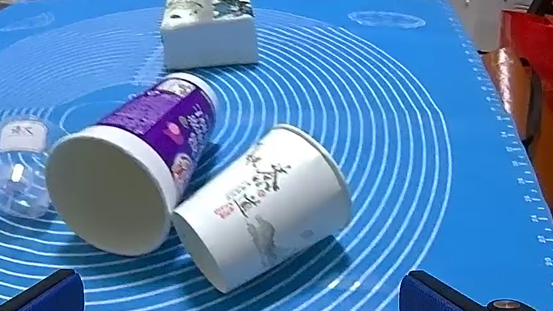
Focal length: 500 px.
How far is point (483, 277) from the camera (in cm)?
25.4
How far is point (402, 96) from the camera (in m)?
0.411
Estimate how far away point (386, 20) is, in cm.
55.1
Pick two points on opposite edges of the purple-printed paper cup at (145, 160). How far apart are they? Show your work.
Real span ≈ 6.8 cm
Edges: (77, 132), (189, 179)
Span in the image = √((189 - 77)² + (179 - 132)²) = 121 px
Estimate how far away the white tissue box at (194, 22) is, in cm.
46.7
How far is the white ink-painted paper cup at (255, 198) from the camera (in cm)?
25.7
